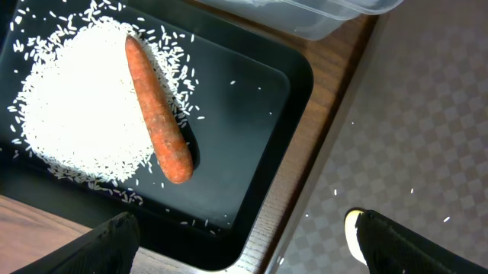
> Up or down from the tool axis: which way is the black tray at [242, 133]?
down
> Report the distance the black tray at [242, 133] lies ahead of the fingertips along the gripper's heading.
around 13.4 centimeters
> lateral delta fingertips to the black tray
0.2 centimeters to the left
